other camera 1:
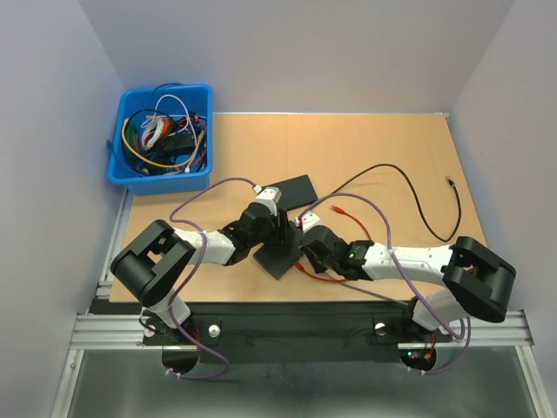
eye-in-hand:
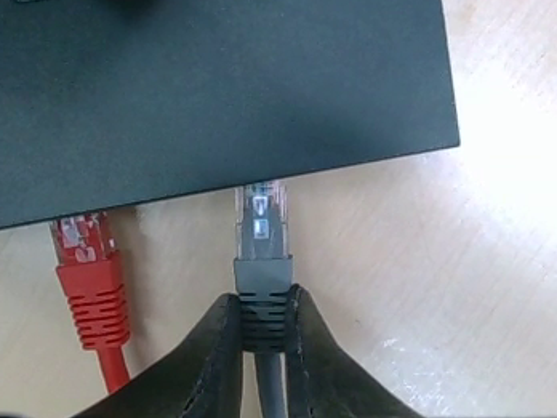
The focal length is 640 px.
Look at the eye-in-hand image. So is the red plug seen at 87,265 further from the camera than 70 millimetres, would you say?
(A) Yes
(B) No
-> A
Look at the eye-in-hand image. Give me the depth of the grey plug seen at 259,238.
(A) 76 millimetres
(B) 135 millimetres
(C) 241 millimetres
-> B
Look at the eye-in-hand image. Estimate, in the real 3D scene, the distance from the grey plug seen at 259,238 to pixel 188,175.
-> 20 millimetres.
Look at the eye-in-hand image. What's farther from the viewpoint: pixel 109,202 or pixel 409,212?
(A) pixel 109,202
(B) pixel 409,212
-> B
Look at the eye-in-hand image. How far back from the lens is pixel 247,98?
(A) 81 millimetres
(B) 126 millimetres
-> B
